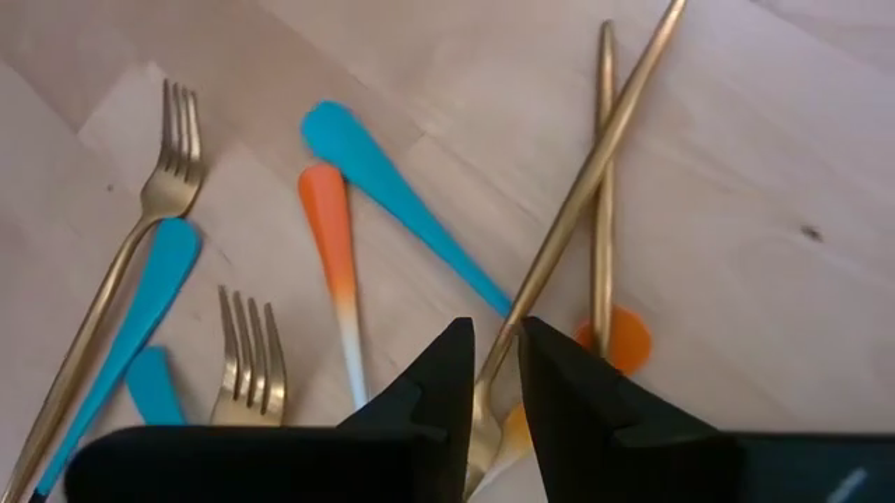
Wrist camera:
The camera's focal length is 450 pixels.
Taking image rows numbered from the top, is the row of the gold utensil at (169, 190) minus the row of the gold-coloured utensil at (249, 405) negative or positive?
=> negative
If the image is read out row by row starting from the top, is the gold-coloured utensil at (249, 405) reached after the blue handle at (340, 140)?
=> yes
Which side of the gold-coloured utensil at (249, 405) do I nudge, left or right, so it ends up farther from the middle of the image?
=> right
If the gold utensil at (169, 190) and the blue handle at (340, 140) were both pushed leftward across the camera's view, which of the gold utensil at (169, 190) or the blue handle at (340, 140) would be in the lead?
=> the gold utensil
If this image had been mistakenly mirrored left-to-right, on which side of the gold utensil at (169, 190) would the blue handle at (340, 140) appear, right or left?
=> left
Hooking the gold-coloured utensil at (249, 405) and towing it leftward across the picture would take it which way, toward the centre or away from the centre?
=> away from the centre
